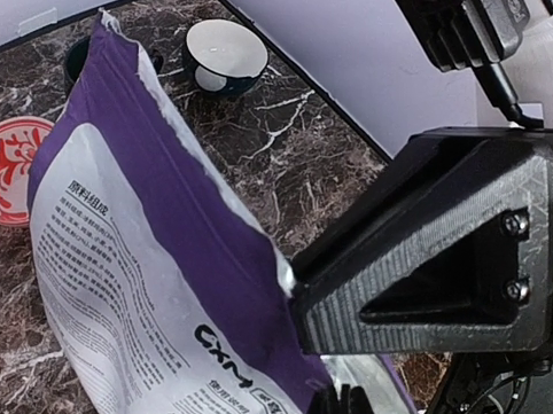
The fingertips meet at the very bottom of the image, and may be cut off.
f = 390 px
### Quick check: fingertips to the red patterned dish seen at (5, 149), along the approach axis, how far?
224 mm

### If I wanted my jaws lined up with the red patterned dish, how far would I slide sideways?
327 mm to the left

